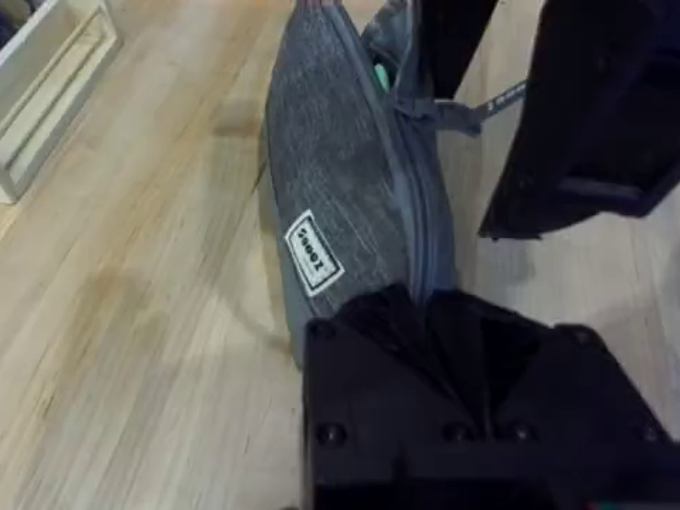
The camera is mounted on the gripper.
By my estimate, the white tray box at (3, 99) is 327 mm from the camera.
By my estimate, the spot at (78, 146) is 340 mm from the camera.
By my estimate, the spot at (679, 259) is 295 mm from the camera.
By my estimate, the spot at (282, 95) is 281 mm from the camera.
By my estimate, the spot at (119, 58) is 401 mm from the camera.
By my estimate, the spot at (643, 189) is 149 mm from the camera.
The direct distance between the spot at (78, 146) and the white tray box at (3, 99) works out to 56 mm.
A string stretched from the spot at (282, 95) to the spot at (119, 58) would measure 201 mm.
